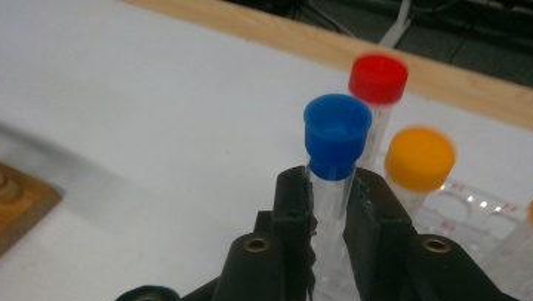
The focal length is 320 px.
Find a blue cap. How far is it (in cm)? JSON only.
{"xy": [338, 116], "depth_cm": 6.4}
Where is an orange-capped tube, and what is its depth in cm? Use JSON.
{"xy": [421, 151], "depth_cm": 10.1}
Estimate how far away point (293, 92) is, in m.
0.305
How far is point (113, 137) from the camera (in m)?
0.266
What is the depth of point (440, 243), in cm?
7.4
